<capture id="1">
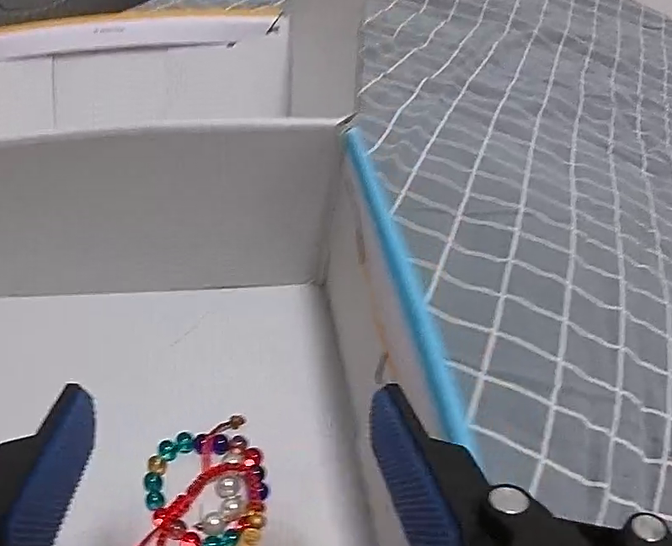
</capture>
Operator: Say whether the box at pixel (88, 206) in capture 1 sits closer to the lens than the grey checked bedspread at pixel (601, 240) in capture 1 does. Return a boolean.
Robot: True
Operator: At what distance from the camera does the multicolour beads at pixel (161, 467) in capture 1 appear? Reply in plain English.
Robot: Estimated at 9.3 in.
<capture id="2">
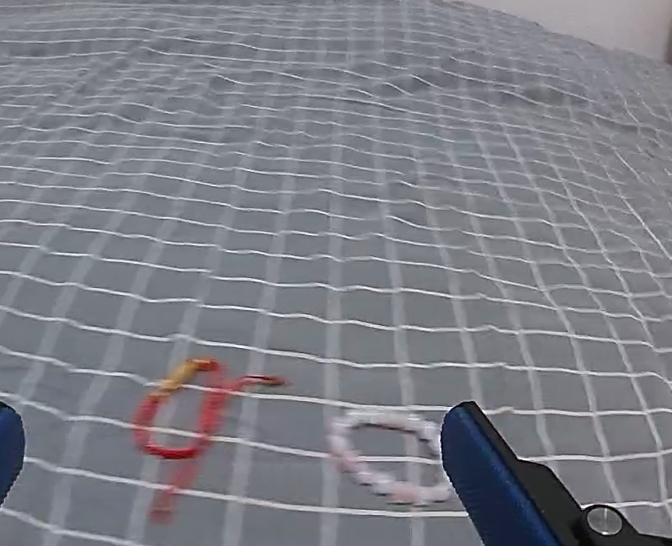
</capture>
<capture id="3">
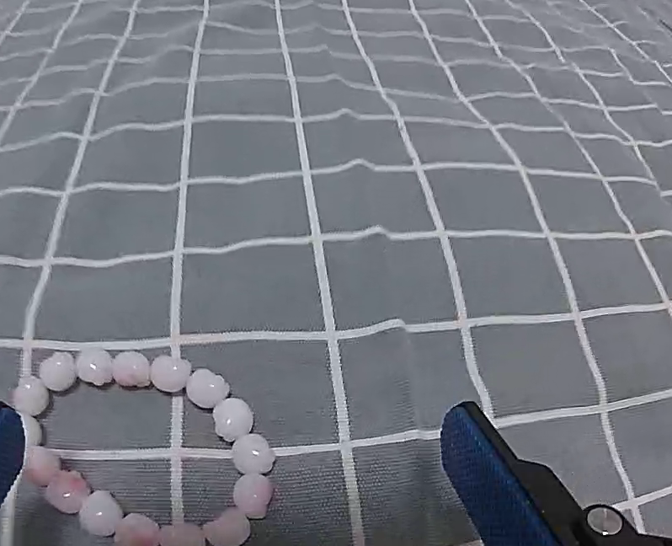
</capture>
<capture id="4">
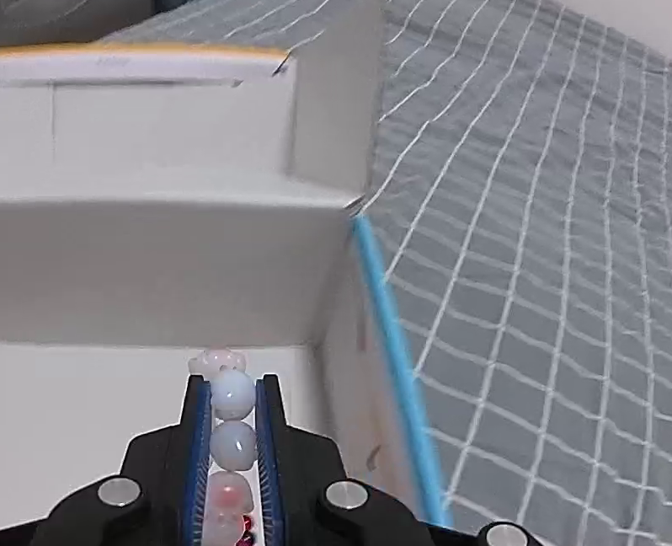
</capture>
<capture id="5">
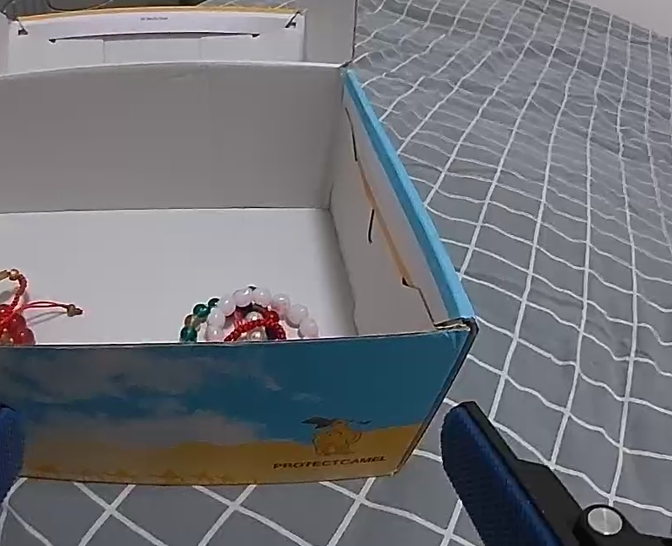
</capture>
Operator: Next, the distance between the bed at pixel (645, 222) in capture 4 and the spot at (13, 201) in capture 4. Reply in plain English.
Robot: My estimate is 25.9 in.
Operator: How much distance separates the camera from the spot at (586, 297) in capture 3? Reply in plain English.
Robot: Looks like 7.4 in.
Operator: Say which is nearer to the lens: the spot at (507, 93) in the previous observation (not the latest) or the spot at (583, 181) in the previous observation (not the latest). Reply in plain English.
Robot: the spot at (583, 181) in the previous observation (not the latest)
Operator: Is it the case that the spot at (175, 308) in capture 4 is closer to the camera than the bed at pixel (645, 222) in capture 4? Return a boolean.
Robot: True
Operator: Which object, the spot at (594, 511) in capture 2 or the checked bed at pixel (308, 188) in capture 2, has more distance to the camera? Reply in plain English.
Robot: Farther: the checked bed at pixel (308, 188) in capture 2
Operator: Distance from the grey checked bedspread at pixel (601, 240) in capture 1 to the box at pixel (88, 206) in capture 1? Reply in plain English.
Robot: Around 15.8 in, point to point.
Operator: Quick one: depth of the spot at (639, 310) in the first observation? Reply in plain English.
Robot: About 14.2 in from the camera.
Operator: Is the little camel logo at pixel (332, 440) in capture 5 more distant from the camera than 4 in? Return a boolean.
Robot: True
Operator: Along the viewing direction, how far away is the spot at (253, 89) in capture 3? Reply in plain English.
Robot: The spot at (253, 89) in capture 3 sits about 9.5 in away.
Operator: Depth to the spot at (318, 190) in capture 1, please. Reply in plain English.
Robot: The spot at (318, 190) in capture 1 sits about 11.2 in away.
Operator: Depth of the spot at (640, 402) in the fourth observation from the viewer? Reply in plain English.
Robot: 14.1 in.
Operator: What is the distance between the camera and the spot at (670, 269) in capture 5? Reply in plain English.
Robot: Roughly 16.4 in.
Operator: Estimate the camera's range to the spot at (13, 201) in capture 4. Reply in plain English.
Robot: I'd say 8.6 in.
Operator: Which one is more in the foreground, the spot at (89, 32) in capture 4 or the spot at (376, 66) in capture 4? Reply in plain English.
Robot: The spot at (376, 66) in capture 4.
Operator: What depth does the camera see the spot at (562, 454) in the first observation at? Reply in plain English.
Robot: About 10.6 in from the camera.
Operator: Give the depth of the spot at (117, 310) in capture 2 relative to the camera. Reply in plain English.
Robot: 13.6 in or so.
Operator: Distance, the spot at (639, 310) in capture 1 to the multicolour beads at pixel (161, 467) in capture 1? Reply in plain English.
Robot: 14.0 in or so.
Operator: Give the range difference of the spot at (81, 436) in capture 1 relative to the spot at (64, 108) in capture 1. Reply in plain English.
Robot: Around -12.7 in, I think.
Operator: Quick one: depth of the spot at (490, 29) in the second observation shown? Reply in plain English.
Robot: Close to 36.4 in.
